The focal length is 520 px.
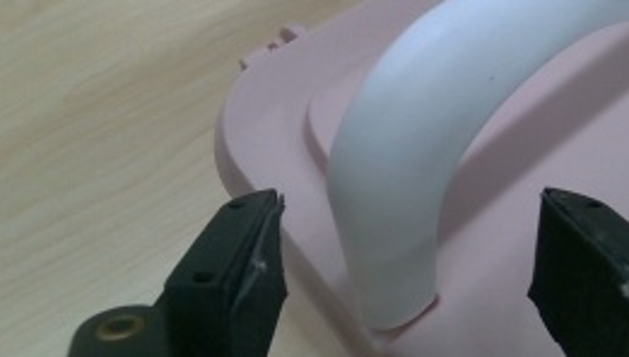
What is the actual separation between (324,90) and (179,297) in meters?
0.099

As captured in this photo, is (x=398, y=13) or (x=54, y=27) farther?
(x=54, y=27)

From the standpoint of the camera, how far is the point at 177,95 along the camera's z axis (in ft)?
1.003

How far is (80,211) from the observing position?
0.279 meters

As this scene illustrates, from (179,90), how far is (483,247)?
22.3 cm

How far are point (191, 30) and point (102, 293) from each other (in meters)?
0.158

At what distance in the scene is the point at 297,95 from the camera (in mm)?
162

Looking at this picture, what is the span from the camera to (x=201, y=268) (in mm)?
77

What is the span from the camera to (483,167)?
0.145m

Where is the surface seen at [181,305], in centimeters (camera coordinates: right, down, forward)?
(-1.8, 1.7, 7.3)

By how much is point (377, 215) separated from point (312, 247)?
0.203 feet

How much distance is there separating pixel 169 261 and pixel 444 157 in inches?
8.31

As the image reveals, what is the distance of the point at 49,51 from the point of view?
0.309m

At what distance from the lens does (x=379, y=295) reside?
11.7 centimetres

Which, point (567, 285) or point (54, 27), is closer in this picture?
point (567, 285)

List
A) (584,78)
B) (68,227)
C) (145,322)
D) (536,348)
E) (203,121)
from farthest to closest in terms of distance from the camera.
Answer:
1. (203,121)
2. (68,227)
3. (584,78)
4. (536,348)
5. (145,322)

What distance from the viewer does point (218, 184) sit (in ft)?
0.949

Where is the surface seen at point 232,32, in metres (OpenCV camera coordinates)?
(-0.048, -0.088, 0.324)

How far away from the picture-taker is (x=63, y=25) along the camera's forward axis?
0.315 m

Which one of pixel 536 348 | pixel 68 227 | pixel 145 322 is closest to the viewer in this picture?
pixel 145 322

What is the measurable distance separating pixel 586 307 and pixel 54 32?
0.319 meters

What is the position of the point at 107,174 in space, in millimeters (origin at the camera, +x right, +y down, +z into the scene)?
(-109, -2, 286)

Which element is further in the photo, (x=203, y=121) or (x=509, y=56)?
(x=203, y=121)
